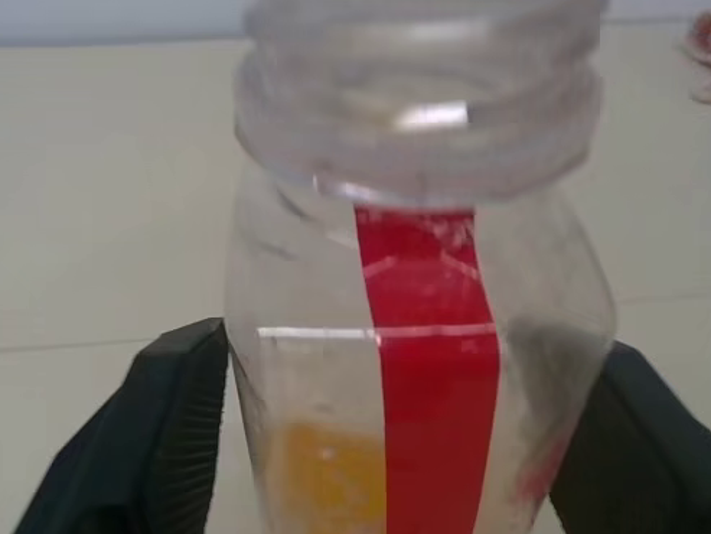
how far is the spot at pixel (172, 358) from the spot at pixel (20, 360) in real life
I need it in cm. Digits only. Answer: 18
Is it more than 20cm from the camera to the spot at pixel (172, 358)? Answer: no
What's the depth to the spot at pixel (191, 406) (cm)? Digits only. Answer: 7
